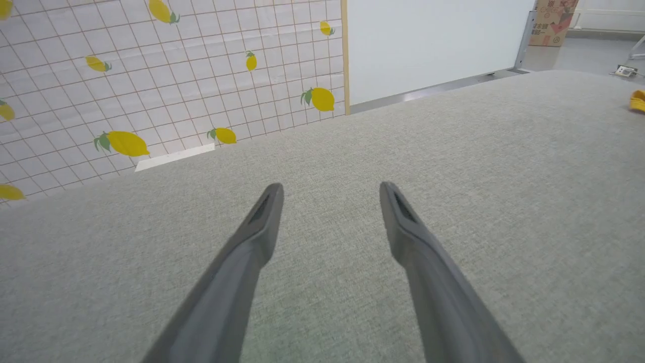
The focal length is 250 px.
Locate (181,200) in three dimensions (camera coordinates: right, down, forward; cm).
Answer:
(-11.8, 2.3, 20.6)

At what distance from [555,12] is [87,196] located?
313.2cm

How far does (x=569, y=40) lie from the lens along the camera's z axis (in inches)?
88.98

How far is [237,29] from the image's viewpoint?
25.01 inches

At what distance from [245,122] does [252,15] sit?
0.295 meters

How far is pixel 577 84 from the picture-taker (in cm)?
36.8

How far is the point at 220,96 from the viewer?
70.5 cm

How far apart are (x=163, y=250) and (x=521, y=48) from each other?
1829 mm

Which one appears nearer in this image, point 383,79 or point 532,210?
point 532,210

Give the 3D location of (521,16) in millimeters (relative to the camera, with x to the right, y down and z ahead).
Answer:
(1026, -801, 1213)

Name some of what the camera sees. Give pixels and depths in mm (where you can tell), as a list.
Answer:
- lemon-patterned wall (151,75): 613 mm
- garment (638,101)

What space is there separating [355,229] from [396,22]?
107.0 cm

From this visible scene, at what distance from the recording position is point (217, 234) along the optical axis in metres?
0.168

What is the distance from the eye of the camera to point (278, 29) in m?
0.672

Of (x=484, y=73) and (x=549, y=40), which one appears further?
(x=549, y=40)

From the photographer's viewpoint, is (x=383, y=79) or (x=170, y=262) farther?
(x=383, y=79)

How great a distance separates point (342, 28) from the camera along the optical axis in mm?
738

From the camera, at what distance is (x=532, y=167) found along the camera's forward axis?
199mm
